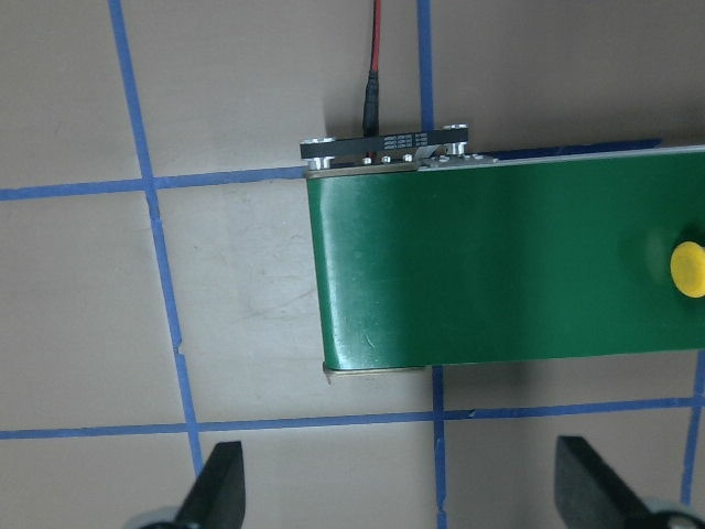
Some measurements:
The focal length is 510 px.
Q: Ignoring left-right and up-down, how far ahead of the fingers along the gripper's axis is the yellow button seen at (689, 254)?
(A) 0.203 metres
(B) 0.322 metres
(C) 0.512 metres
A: (A)
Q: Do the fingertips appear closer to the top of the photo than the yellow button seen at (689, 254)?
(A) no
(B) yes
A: (A)
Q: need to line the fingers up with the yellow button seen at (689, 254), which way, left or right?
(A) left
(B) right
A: (B)
